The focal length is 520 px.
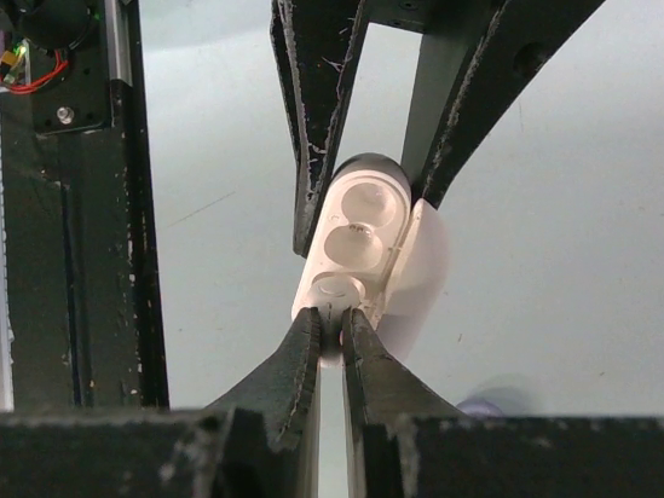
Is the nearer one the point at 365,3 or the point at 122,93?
the point at 365,3

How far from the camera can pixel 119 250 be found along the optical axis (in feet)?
1.463

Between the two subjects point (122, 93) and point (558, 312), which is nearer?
point (558, 312)

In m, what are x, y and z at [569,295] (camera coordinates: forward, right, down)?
(0.393, 0.181, 0.036)

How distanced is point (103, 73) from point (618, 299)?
461mm

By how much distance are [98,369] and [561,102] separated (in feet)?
1.434

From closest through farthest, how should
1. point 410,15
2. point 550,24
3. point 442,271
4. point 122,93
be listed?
point 550,24, point 442,271, point 410,15, point 122,93

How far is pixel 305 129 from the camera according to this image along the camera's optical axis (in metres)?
0.135

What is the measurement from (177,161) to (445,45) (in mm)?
348

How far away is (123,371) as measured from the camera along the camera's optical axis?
43.8cm

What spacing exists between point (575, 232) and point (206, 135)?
0.308 meters

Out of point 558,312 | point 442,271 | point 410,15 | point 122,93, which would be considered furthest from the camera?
point 122,93

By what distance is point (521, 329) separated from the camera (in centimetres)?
39.6

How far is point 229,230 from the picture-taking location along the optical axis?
43.6 centimetres

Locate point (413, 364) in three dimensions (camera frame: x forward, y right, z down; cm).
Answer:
(40.7, 6.4, 9.1)

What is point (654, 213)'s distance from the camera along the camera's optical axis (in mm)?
389

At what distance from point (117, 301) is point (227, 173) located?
0.473 ft

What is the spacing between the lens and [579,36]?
406 mm

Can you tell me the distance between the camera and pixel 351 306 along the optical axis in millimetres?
148

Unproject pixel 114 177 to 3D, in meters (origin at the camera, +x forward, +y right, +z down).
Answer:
(0.451, -0.188, -0.062)

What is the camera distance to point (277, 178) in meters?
0.433

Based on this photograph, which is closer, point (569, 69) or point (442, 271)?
point (442, 271)

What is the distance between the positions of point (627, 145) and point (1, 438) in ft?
1.468
